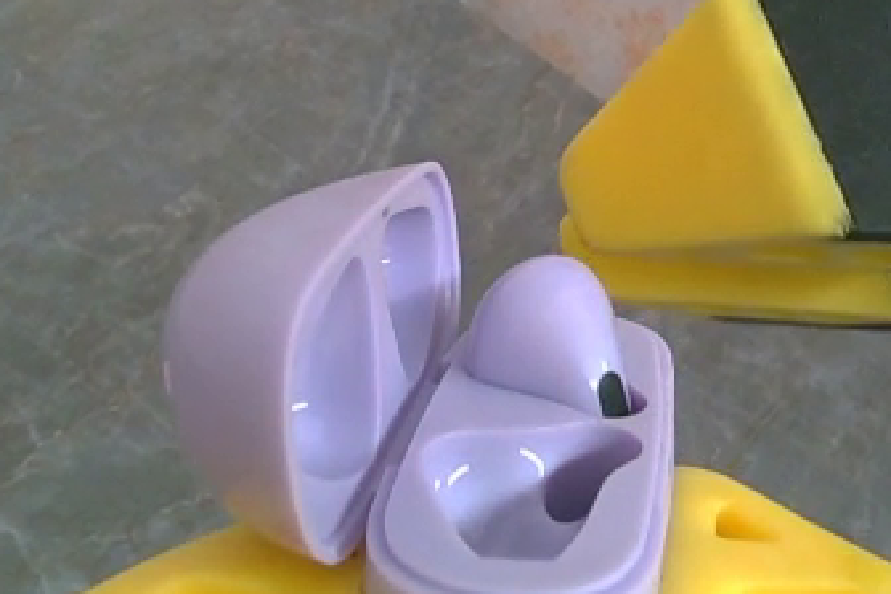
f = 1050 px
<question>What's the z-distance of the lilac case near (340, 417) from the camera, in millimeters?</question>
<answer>around 77 mm</answer>
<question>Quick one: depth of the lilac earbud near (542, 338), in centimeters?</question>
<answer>around 8.7 cm</answer>
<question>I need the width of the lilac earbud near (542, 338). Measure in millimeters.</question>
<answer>around 12 mm</answer>
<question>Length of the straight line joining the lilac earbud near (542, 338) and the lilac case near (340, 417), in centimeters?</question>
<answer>around 1.9 cm</answer>
